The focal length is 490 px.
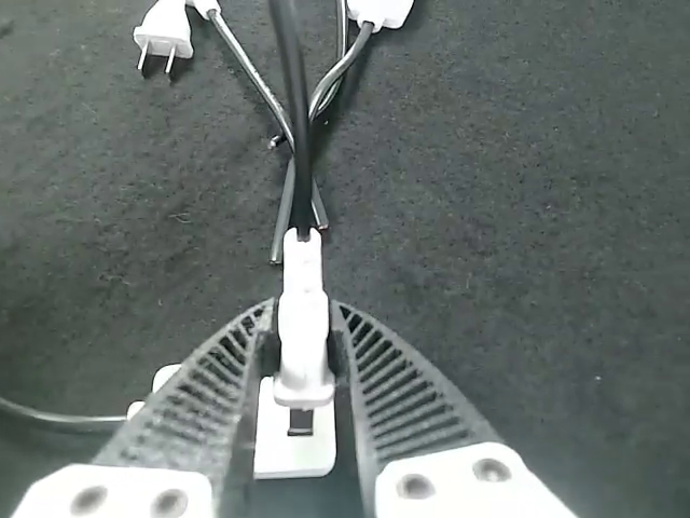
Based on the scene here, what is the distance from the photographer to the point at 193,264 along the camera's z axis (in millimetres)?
173

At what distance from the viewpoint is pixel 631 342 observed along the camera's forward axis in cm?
15.8

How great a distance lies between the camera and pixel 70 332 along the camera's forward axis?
160mm

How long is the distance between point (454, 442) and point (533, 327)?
89 mm

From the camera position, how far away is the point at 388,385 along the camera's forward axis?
9.9 centimetres

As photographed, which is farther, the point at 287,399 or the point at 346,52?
the point at 346,52

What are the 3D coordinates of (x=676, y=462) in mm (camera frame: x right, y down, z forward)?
(98, 61, 141)

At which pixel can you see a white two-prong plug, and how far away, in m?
(302,351), 0.120 m

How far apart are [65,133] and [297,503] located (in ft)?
0.556

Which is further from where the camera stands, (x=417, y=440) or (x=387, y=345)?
(x=387, y=345)

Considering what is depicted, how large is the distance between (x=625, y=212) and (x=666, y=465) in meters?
0.088

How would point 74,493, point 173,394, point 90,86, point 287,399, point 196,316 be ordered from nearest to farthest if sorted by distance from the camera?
point 74,493 < point 173,394 < point 287,399 < point 196,316 < point 90,86

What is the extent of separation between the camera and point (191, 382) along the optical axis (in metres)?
0.097

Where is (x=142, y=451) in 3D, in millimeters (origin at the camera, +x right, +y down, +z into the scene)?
(-33, 33, 82)

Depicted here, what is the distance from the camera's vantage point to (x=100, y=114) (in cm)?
20.8

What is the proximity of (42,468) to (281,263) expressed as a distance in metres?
0.093

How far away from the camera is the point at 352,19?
0.776 feet

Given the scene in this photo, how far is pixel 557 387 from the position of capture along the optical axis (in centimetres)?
15.2

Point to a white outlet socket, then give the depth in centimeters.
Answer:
[287,453], 13.1 centimeters
